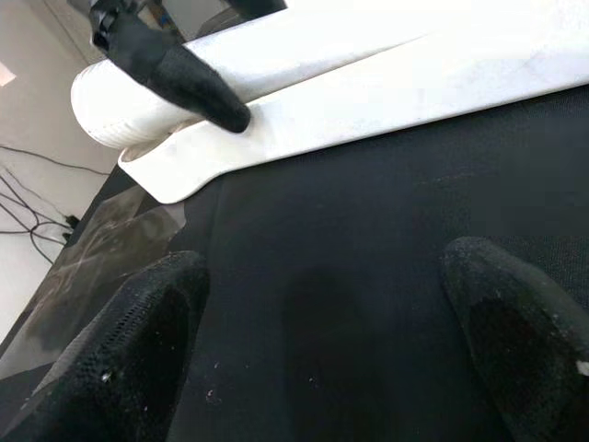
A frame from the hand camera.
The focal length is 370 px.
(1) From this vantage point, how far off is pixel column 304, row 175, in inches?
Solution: 8 inches.
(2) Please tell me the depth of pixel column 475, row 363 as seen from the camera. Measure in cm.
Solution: 8 centimetres.
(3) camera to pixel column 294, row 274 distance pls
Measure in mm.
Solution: 151 millimetres.
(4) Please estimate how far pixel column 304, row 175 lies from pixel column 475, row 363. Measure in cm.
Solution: 13 centimetres.
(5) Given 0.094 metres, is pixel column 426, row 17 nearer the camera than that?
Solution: No.
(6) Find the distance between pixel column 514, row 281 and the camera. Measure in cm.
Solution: 7 centimetres.
